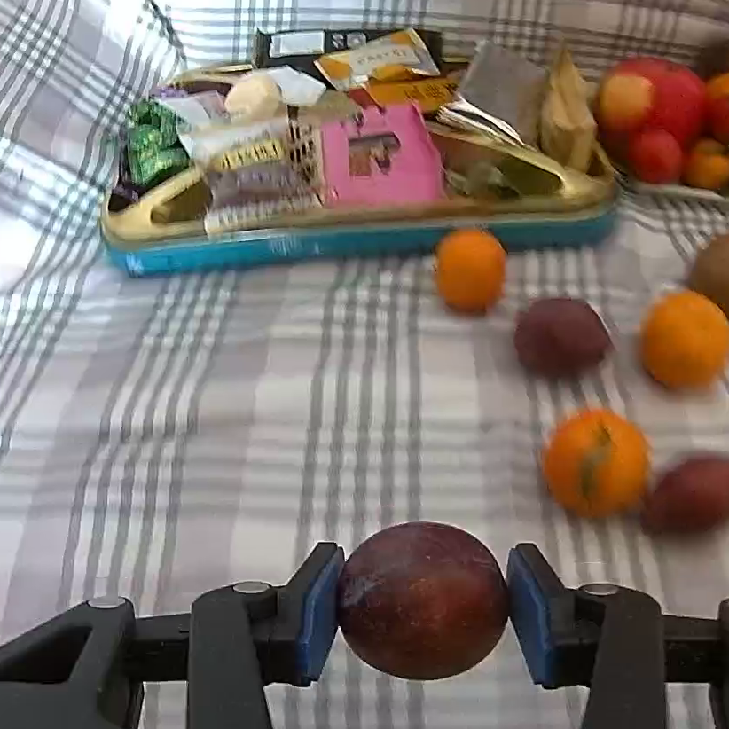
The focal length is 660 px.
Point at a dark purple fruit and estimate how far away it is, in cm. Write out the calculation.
Pixel: (558, 336)
Endpoints: (516, 349), (604, 324)
Size in pixels = sqrt((604 - 516)^2 + (349 - 324)^2) = 91 px
Actual size: about 4.1 cm
Depth = focal length * actual size / size in pixels = 660 * 4.1 / 91 = 29.7 cm
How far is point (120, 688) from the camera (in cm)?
7.6
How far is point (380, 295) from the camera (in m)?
0.324
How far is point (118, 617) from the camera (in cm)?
8.6
